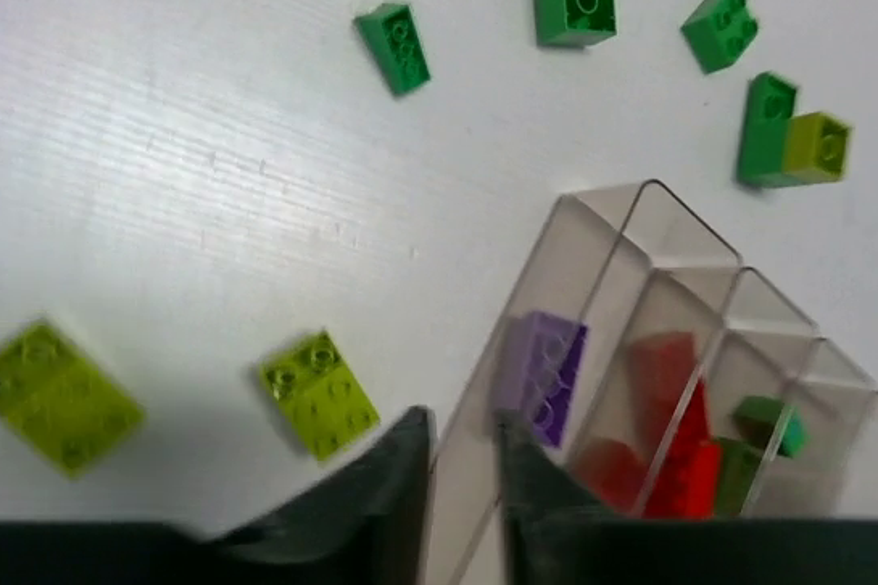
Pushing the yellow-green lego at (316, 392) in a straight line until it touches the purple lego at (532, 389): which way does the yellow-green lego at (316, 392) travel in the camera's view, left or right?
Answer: right
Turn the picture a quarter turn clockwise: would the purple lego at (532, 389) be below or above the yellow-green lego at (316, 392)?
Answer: below
